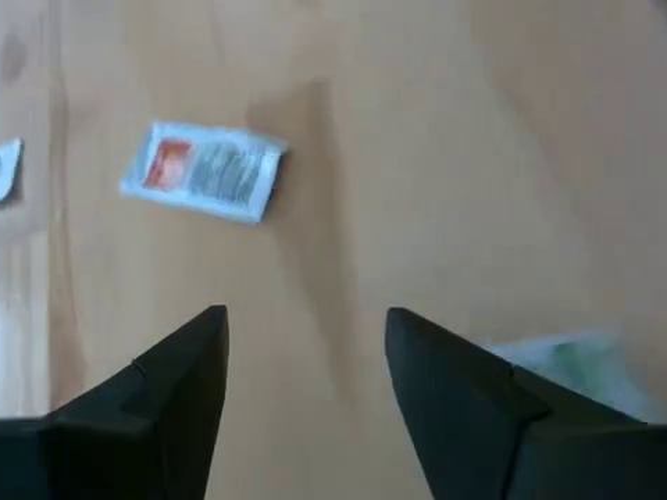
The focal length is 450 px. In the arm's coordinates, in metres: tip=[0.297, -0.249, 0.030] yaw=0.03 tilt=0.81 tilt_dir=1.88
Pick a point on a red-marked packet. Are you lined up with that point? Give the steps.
Red-marked packet: pixel (203, 170)
Spot straight below the gripper: (332, 353)
Offset right in the image: about -0.043 m
Offset up in the image: about 0.068 m
Image right, in the arm's axes = (cos(yaw), sin(yaw)) = (cos(0.03), sin(0.03)) = (1.000, 0.030)
Image up, in the arm's axes = (-sin(yaw), cos(yaw)) = (-0.030, 1.000)
Move = offset right * image right + offset up * image up = -0.043 * (1.000, 0.030) + 0.068 * (-0.030, 1.000) = (-0.045, 0.067) m
New position = tip + move = (0.297, -0.249) + (-0.045, 0.067) = (0.252, -0.182) m
Distance to move = sqrt((-0.045)^2 + 0.067^2) = 0.081 m
Lined up (within 0.02 m)? 0.081 >= 0.02, so no
